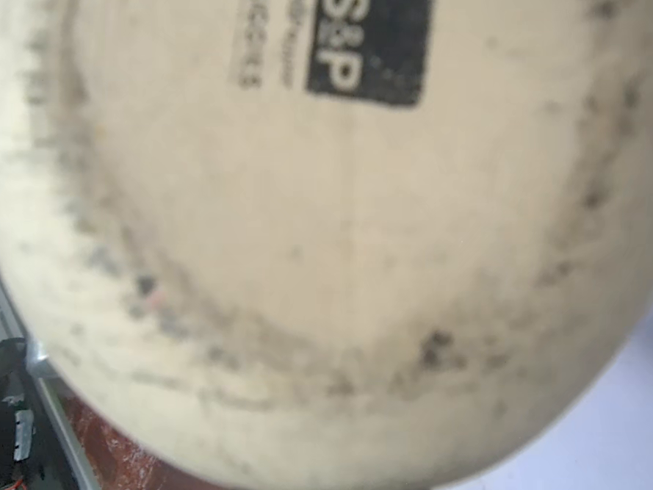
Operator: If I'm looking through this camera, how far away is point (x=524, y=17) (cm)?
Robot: Roughly 5.0 centimetres from the viewpoint.
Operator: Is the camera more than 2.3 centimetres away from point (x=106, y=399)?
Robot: Yep
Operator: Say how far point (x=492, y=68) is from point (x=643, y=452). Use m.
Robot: Best guess: 0.163 metres.
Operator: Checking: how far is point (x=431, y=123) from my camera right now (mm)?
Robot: I'd estimate 51 millimetres.
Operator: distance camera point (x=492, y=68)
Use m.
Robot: 0.051 metres or so.
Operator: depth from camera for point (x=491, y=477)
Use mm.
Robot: Somewhere near 198 millimetres.
